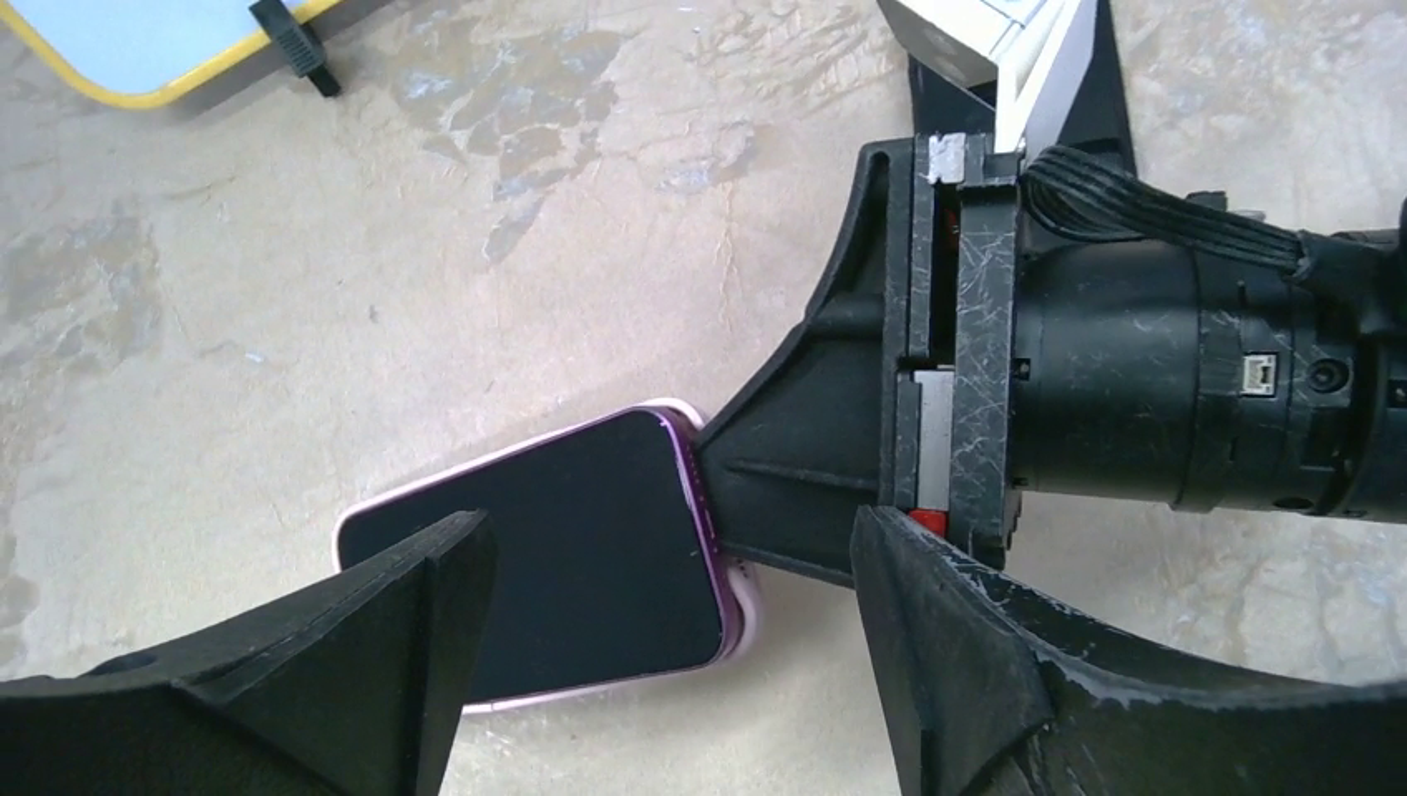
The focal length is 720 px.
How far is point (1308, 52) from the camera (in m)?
0.267
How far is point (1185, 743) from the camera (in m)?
0.049
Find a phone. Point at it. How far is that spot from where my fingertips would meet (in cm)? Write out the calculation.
Where the fingertips would meet: at (676, 525), depth: about 14.8 cm
Phone: at (623, 606), depth: about 19.4 cm
Forward = object depth - fingertip depth = 19.4 - 14.8 = 4.6 cm
Right of the fingertips: about -1.7 cm
Down from the fingertips: about 3.0 cm
Total distance = sqrt(forward^2 + right^2 + down^2) = sqrt(4.6^2 + (-1.7)^2 + 3.0^2) = 5.7 cm
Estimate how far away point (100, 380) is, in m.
0.297
